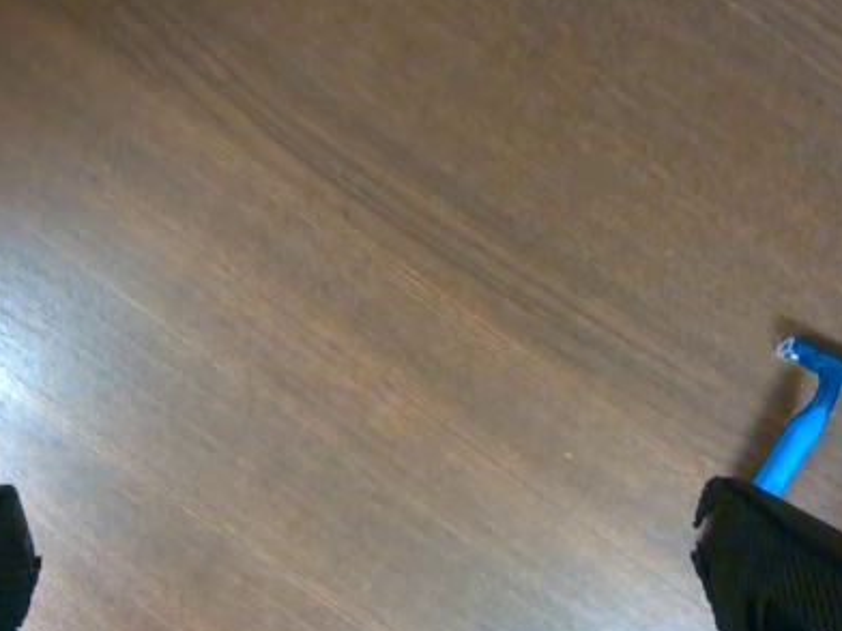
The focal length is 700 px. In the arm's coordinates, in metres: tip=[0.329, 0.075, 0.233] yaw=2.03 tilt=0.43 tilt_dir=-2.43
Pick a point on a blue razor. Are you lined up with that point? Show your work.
Blue razor: pixel (840, 376)
Going straight down, the gripper lands at: (431, 324)
Gap right in the picture ≈ 0.183 m
Gap up in the picture ≈ -0.019 m
Picture right, in the arm's axes = (cos(yaw), sin(yaw)) = (cos(2.03), sin(2.03)) = (-0.443, 0.896)
Picture up, in the arm's axes = (-sin(yaw), cos(yaw)) = (-0.896, -0.443)
Move = gap right * picture right + gap up * picture up = 0.183 * (-0.443, 0.896) + (-0.019) * (-0.896, -0.443) = (-0.064, 0.172) m
Target = tip + move = (0.329, 0.075) + (-0.064, 0.172) = (0.265, 0.247) m
Length of the move = sqrt((-0.064)^2 + 0.172^2) = 0.184 m
Lined up (within 0.02 m)? 0.184 >= 0.02, so no
